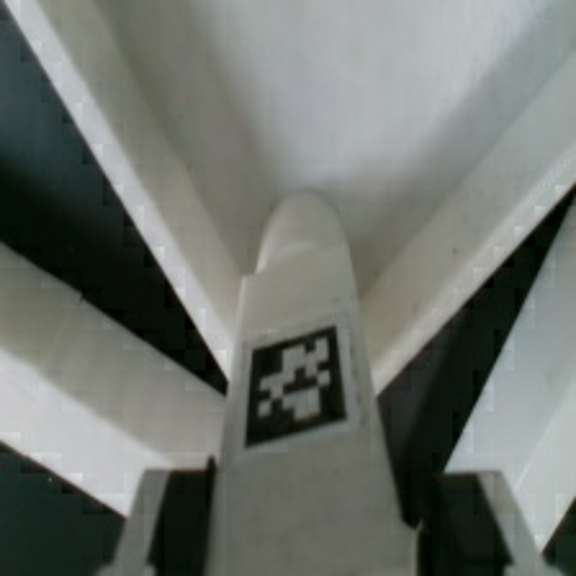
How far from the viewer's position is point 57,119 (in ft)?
0.457

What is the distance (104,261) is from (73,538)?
87mm

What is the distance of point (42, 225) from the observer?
14.9 cm

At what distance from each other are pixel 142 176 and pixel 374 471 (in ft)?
0.277

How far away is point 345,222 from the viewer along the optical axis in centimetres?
14.5

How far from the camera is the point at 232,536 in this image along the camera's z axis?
69mm

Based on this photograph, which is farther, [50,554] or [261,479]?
[50,554]

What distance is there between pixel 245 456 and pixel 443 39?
0.099 meters

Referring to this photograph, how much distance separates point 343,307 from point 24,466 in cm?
15.9

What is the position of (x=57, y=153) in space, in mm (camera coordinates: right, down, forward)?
(-82, -26, 142)

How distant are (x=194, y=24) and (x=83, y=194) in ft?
0.180

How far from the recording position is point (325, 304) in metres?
0.101

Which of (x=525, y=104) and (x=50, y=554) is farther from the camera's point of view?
(x=50, y=554)

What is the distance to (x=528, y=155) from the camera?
0.126m

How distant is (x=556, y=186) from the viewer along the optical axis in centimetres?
11.8

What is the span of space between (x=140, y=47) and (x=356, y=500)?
0.106 m

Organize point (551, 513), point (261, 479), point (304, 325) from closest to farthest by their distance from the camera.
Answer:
1. point (261, 479)
2. point (304, 325)
3. point (551, 513)

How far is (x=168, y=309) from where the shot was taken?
15.8cm

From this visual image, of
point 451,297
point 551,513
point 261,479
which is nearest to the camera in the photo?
point 261,479

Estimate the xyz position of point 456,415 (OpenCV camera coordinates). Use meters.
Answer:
(0.069, 0.031, 0.171)

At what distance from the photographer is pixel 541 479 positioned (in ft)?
0.458

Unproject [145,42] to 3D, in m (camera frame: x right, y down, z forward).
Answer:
(-0.047, -0.043, 0.129)

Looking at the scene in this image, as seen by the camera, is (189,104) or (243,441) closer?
(243,441)
